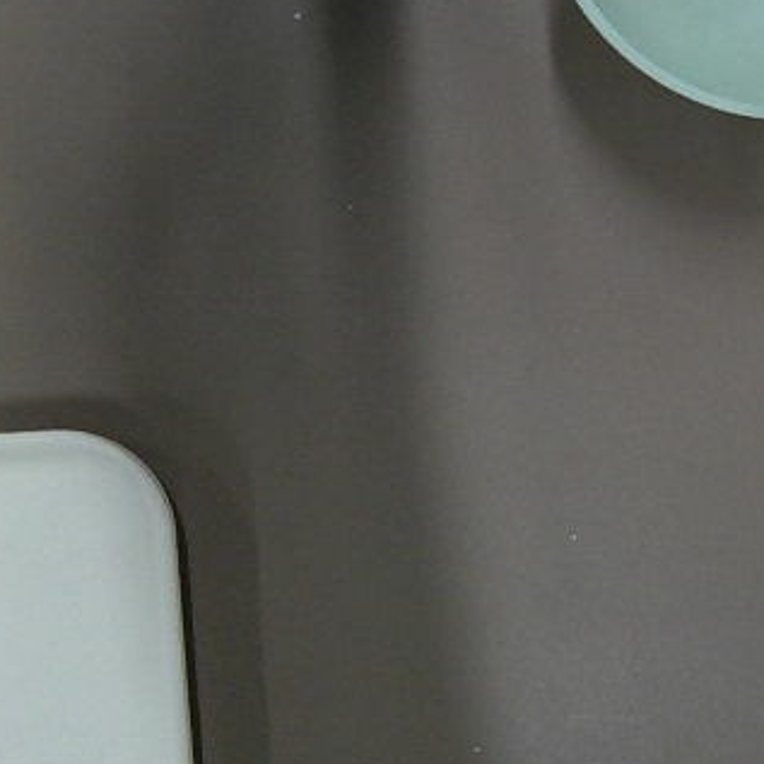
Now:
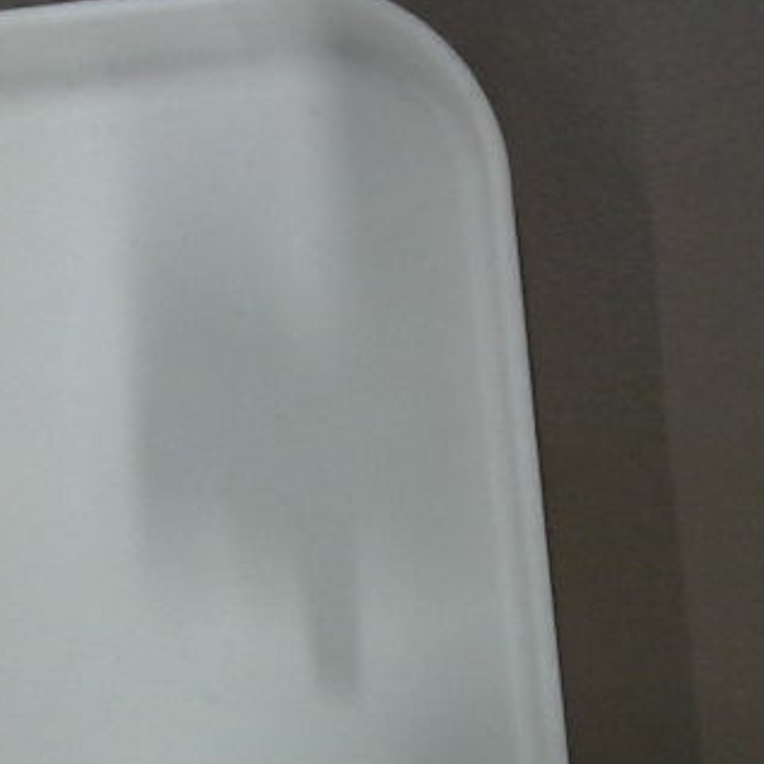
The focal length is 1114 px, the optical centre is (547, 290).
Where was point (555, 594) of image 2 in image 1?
[199, 737]
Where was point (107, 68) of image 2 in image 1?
out of view
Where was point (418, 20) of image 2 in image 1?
[130, 437]
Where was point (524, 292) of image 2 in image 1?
[185, 579]
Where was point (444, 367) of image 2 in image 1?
[142, 618]
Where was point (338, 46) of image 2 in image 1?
[88, 448]
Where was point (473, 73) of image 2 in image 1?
[160, 464]
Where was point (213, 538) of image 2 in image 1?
[15, 705]
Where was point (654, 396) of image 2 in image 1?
[252, 635]
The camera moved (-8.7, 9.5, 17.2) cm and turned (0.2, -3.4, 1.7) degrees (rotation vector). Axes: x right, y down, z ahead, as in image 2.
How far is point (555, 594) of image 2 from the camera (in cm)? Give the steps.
In image 1: (199, 737)
Lens distortion: small
Corrected for the turn = (199, 737) rotated by (-0.2, 3.4, -1.7) degrees = (283, 743)
Shift in x = 283 - 555 = -272 px
Pixels from centre = 283 - 547 = -264 px
Depth = (focal length * move right - pixels from centre * move ahead) / shift = (1114 * (-8.7) - (-264) * 17.2) / (-272) = (-9691.8 - (-4540.8)) / (-272) = -5151 / (-272) = 18.9 cm
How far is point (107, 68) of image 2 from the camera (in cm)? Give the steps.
In image 1: out of view, so can't triangulate
Depth by eye: about 18.9 cm
